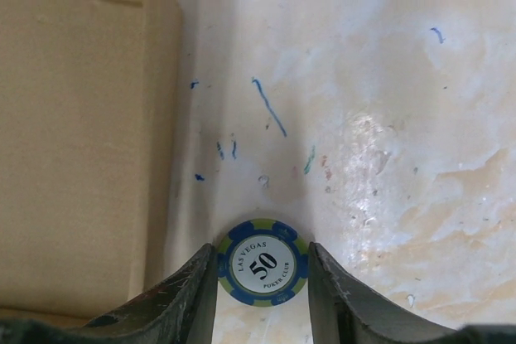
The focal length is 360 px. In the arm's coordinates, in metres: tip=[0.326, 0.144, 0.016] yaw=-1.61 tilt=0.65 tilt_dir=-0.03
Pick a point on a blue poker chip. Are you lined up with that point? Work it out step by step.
Blue poker chip: at (262, 249)
Spot straight below the gripper: (264, 250)
Offset right in the image ≈ 0.000 m
Offset up in the image ≈ 0.001 m
Image right, in the arm's axes = (cos(yaw), sin(yaw)) = (cos(-1.61), sin(-1.61)) = (-0.039, -0.999)
Image up, in the arm's axes = (-sin(yaw), cos(yaw)) = (0.999, -0.039)
Move = offset right * image right + offset up * image up = 0.000 * (-0.039, -0.999) + 0.001 * (0.999, -0.039) = (0.001, 0.000) m
New position = tip + move = (0.326, 0.144) + (0.001, 0.000) = (0.327, 0.144) m
Distance to move = sqrt(0.001^2 + 0.000^2) = 0.001 m
Lined up (within 0.02 m)? 0.001 < 0.02, so yes
